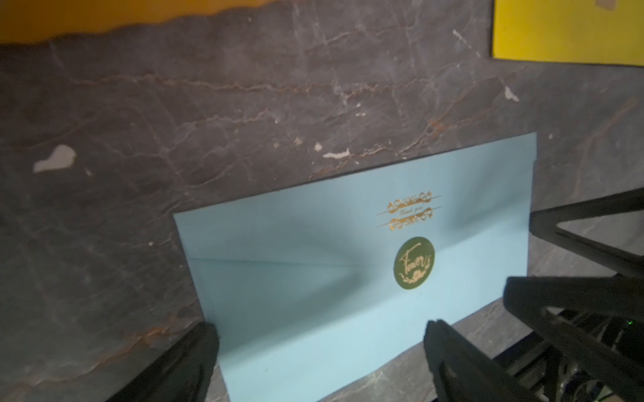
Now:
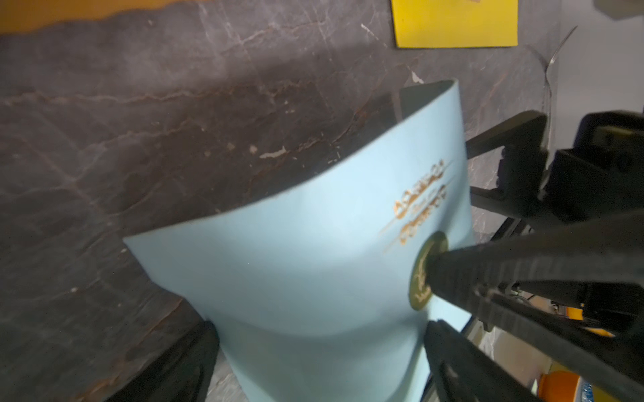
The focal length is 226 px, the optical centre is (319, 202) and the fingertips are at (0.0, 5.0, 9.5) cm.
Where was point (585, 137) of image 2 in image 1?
out of view
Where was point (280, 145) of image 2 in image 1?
[345, 147]
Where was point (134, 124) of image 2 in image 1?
[220, 109]
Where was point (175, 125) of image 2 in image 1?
[253, 114]
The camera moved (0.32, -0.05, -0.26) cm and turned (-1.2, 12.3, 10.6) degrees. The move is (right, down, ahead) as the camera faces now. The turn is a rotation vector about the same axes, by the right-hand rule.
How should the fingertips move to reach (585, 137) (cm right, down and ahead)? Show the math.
Same point in image 1: out of view, so can't triangulate
Depth: about 14.0 cm
Right of the camera: about 16.6 cm
Down from the camera: about -3.8 cm
From the fingertips = (right, down, depth) - fingertips = (16.6, -3.8, 14.0) - (0.0, 5.0, 9.5) = (16.6, -8.8, 4.5) cm
Between the fingers? no
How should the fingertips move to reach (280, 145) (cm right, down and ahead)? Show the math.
Same point in image 1: (345, 147)
Lens distortion: small
Without the rotation = (345, 147) rotated by (1.2, -12.3, -10.6) degrees = (285, 142)
Disparity in x = 285 - 280 = 5 px, too small to triangulate
Depth: about 10.7 cm
Right of the camera: about -1.8 cm
Down from the camera: about -2.5 cm
From the fingertips = (right, down, depth) - fingertips = (-1.8, -2.5, 10.7) - (0.0, 5.0, 9.5) = (-1.8, -7.5, 1.2) cm
Between the fingers? no
